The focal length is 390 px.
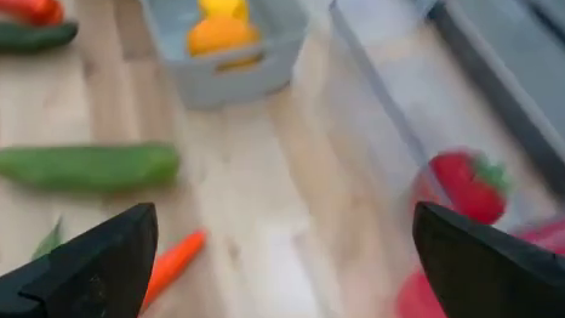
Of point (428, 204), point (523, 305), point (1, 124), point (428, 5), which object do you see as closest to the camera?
point (523, 305)

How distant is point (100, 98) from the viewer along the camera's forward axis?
1.285 feet

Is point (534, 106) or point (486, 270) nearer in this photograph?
point (486, 270)

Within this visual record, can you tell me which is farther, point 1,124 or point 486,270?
point 1,124

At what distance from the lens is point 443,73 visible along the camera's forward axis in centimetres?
44.9

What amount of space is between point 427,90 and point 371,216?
164 millimetres

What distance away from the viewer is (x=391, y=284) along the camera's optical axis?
336mm

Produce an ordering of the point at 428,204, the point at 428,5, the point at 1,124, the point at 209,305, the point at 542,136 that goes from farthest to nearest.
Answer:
1. the point at 428,5
2. the point at 542,136
3. the point at 1,124
4. the point at 209,305
5. the point at 428,204

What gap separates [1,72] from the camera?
1.296 ft

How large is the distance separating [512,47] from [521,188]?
15.7 cm

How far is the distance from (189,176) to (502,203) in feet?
0.842

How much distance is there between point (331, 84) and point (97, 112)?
24.5cm

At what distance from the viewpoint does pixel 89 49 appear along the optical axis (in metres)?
0.420

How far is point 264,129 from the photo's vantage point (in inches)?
15.50

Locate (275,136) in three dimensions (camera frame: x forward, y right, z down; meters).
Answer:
(0.391, -0.008, -0.022)

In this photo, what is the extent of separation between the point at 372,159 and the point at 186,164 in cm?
17.8

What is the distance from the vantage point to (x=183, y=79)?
0.350 metres

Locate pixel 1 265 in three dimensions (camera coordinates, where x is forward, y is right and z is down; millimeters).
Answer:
(306, -231, 87)

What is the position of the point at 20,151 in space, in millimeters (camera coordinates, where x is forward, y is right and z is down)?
(323, -228, -7)

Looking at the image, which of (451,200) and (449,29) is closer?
(451,200)

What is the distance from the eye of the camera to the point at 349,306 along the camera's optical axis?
0.323m

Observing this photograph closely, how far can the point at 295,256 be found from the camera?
33.7cm

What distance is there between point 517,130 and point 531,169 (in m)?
0.041
